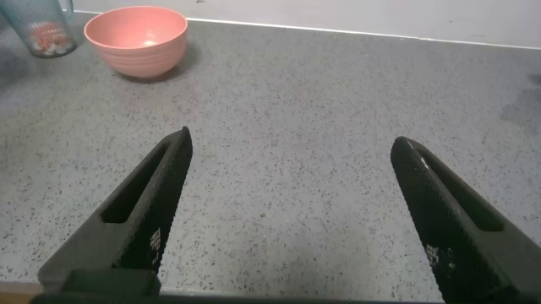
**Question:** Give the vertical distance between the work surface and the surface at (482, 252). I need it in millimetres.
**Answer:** 192 mm.

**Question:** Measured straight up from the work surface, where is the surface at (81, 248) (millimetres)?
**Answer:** 188 mm.

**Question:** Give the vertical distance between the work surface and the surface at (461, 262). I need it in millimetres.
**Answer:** 183 mm.

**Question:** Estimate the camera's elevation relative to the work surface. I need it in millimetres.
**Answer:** 256 mm.

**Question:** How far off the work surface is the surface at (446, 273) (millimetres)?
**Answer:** 174 mm.

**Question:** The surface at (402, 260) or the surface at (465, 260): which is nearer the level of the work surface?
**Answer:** The surface at (402, 260).

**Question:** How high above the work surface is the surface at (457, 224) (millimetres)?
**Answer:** 188 mm.

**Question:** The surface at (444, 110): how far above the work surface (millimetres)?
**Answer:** 0 mm.

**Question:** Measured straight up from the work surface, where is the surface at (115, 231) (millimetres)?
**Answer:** 187 mm.

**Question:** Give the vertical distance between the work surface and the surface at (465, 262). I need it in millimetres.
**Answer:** 185 mm.

